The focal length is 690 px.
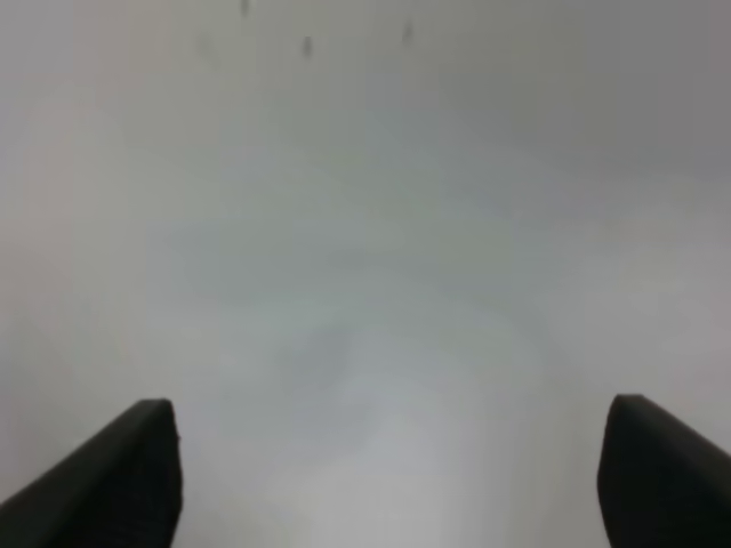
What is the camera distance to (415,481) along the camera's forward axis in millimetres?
266

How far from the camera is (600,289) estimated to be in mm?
250

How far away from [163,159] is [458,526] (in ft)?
0.578

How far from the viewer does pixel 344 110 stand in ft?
0.743

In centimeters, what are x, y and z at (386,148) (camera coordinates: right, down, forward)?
(0.8, -4.0, 23.1)

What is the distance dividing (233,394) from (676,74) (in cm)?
18.7

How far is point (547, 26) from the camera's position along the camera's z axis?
0.225 metres

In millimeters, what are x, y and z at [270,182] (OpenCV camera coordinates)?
(-31, -29, 231)

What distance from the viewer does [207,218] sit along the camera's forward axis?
0.762ft

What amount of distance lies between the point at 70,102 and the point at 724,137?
8.46 inches

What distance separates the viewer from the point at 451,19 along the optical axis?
22.2 cm

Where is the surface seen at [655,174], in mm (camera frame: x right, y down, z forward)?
(100, -33, 240)

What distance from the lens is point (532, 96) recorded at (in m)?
0.230

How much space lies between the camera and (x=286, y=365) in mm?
249

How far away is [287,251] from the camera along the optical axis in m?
0.238

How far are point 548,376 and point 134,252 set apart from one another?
15.4cm

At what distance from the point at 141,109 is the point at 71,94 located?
0.83 inches

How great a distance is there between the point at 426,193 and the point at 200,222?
0.077 meters
